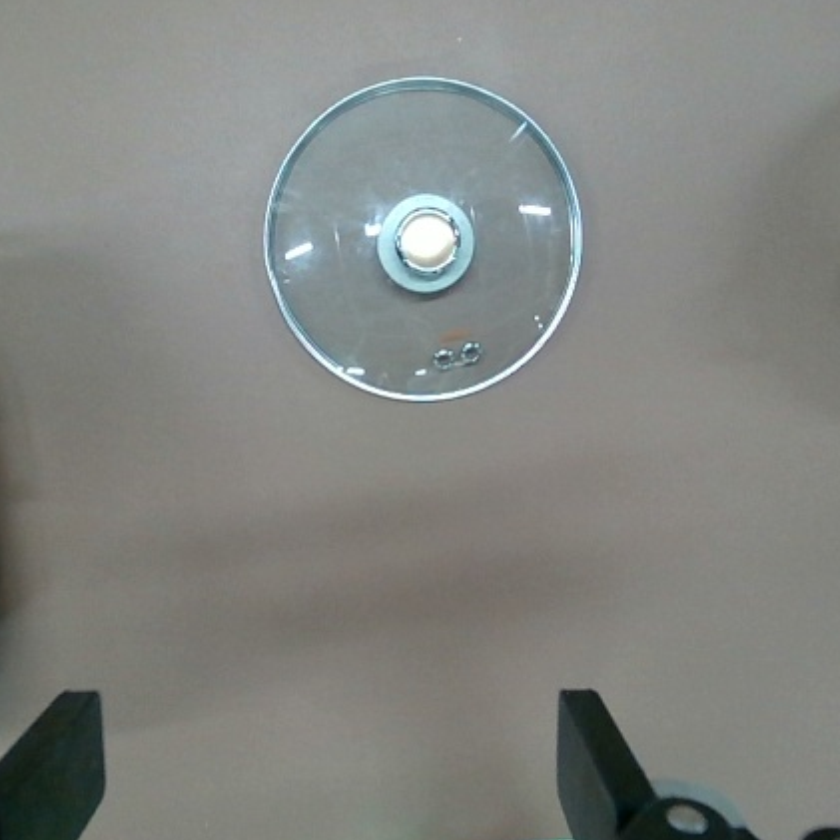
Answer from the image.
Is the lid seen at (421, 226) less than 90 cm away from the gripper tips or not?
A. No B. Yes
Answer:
B
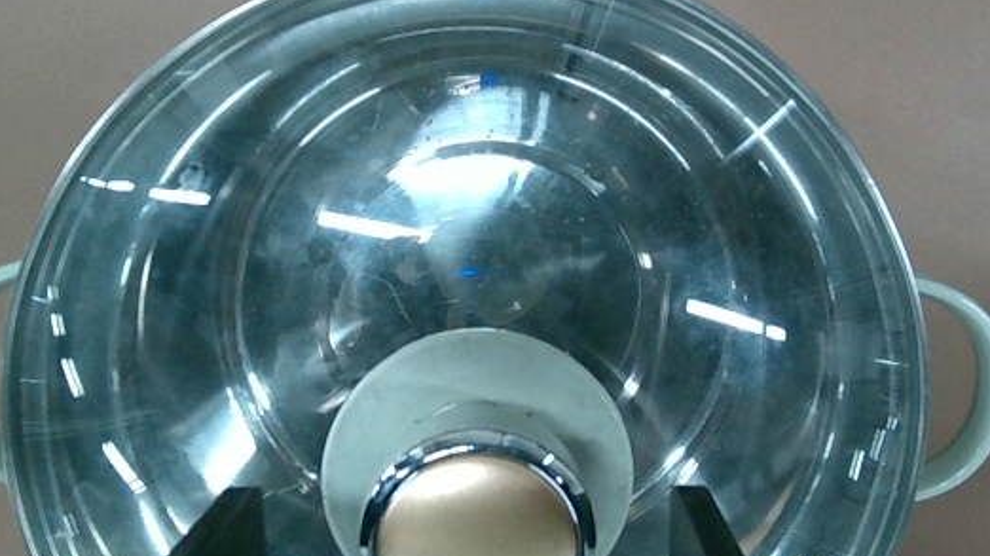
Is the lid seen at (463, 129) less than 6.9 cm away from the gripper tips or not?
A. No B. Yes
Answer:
A
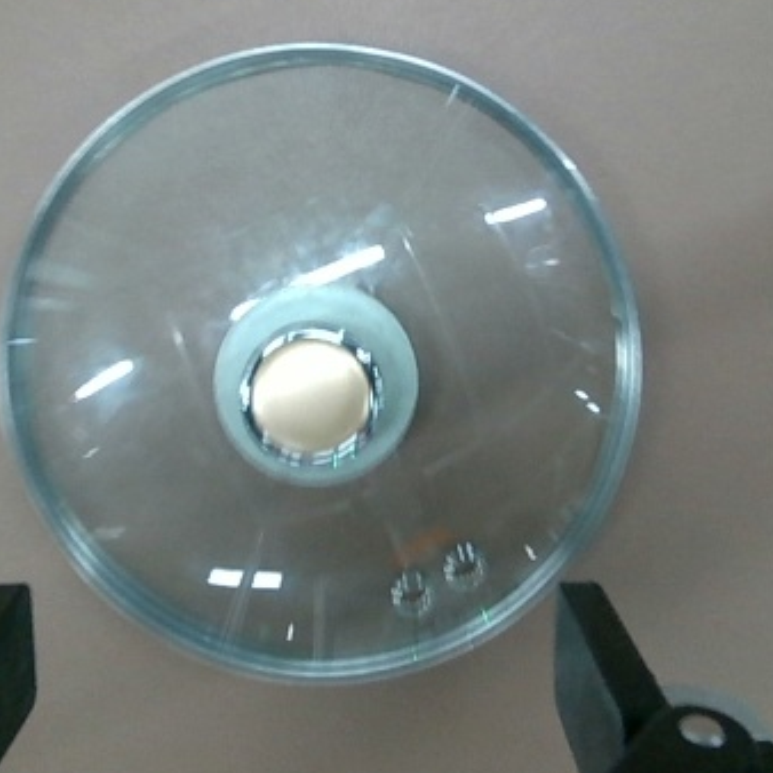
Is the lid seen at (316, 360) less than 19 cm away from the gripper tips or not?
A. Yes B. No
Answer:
A
